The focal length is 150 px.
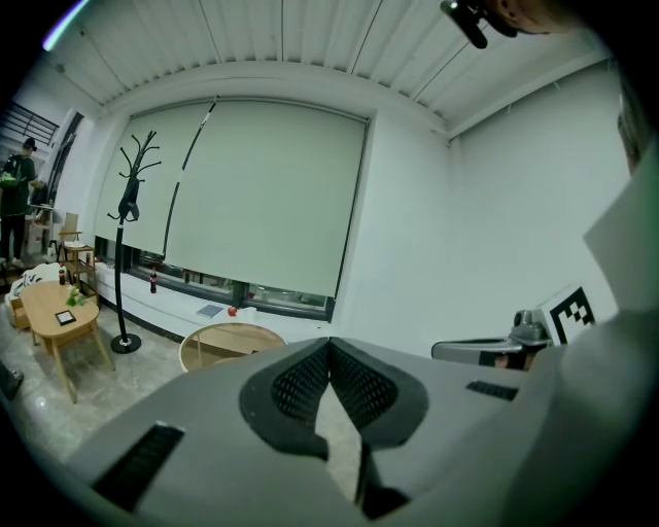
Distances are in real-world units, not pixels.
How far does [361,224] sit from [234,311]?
1264 mm

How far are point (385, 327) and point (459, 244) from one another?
1.103m

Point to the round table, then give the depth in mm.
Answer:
[232,343], 925 mm

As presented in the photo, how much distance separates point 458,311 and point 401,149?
164.2cm

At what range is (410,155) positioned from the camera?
124.8 cm

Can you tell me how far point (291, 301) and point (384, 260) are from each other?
1079mm

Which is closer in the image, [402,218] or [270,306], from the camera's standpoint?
[402,218]

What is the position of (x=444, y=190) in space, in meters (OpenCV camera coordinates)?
(1.205, -0.775, 1.349)

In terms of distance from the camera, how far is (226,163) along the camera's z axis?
1129 millimetres

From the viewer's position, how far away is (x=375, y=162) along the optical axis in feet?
3.888

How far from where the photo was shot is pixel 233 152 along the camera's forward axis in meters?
1.131

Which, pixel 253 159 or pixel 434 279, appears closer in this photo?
pixel 253 159

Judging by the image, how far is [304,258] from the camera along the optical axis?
133.4 centimetres

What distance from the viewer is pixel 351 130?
131.6cm

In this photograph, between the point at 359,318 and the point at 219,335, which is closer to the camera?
the point at 219,335

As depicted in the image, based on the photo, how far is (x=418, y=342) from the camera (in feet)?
4.623

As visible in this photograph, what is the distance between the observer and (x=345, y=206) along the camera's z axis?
1367 mm

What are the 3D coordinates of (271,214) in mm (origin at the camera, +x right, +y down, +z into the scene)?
(-507, -422, 1252)
